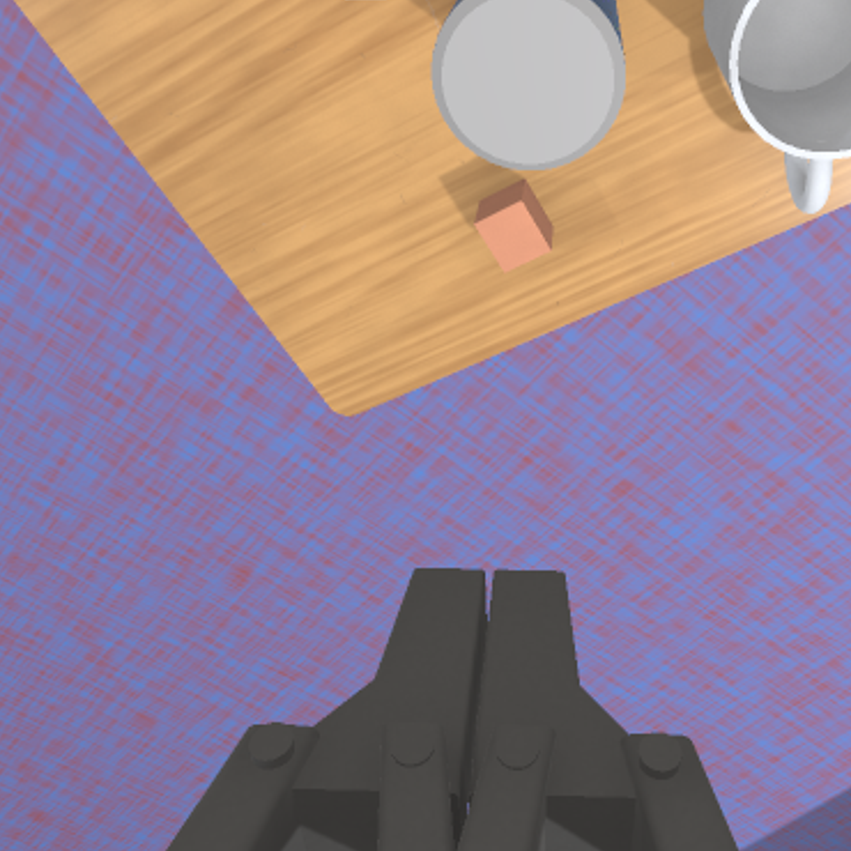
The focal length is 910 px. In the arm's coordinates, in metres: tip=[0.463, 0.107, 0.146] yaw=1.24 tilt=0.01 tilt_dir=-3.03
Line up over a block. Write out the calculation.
Block: at (514, 226)
Going straight down, the gripper lands at: (545, 114)
Gap right in the picture ≈ -0.019 m
Gap up in the picture ≈ -0.085 m
Picture right, in the arm's axes = (cos(yaw), sin(yaw)) = (cos(1.24), sin(1.24)) = (0.325, 0.946)
Picture up, in the arm's axes = (-sin(yaw), cos(yaw)) = (-0.946, 0.325)
Move = gap right × picture right + gap up × picture up = -0.019 × (0.325, 0.946) + (-0.085) × (-0.946, 0.325) = (0.074, -0.046) m
New position = tip + move = (0.463, 0.107) + (0.074, -0.046) = (0.537, 0.061) m
Length of the move = √(0.074² + (-0.046)²) = 0.087 m
Lined up before the move (within 0.02 m)? 0.087 ≥ 0.02, so no
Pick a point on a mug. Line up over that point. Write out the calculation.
Mug: at (824, 40)
Going straight down, the gripper lands at: (545, 114)
Gap right in the picture ≈ 0.122 m
Gap up in the picture ≈ 0.000 m
Picture right, in the arm's axes = (cos(yaw), sin(yaw)) = (cos(1.24), sin(1.24)) = (0.325, 0.946)
Picture up, in the arm's axes = (-sin(yaw), cos(yaw)) = (-0.946, 0.325)
Move = gap right × picture right + gap up × picture up = 0.122 × (0.325, 0.946) + 0.000 × (-0.946, 0.325) = (0.040, 0.115) m
New position = tip + move = (0.463, 0.107) + (0.040, 0.115) = (0.503, 0.222) m
Length of the move = √(0.040² + 0.115²) = 0.122 m
Lined up before the move (within 0.02 m)? 0.122 ≥ 0.02, so no
